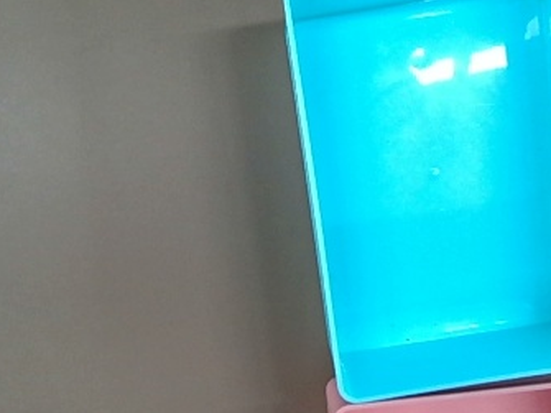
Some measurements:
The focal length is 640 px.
From the lens, the spot at (x=143, y=10) is about 22.1 inches away.
In this image, the depth of the spot at (x=295, y=407) is roughly 22.8 inches.
The spot at (x=433, y=81) appears at a camera distance of 22.9 inches.
Along the camera's viewing axis, the spot at (x=433, y=124) is 23.0 inches out.
Relative to the camera, the spot at (x=380, y=37) sits at a depth of 22.8 inches.
